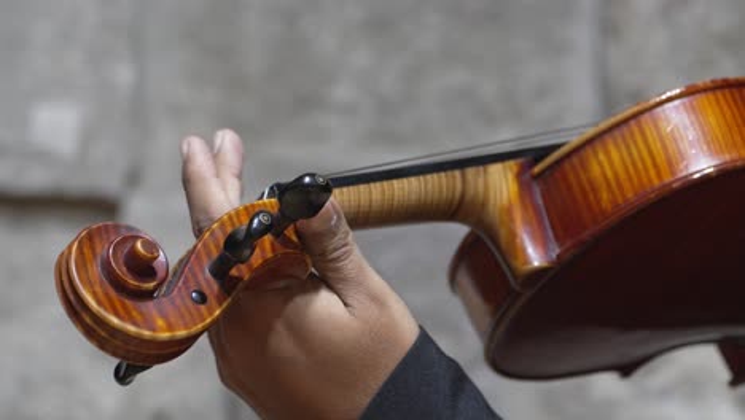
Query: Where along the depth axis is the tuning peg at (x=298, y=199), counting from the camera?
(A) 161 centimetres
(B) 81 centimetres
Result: B
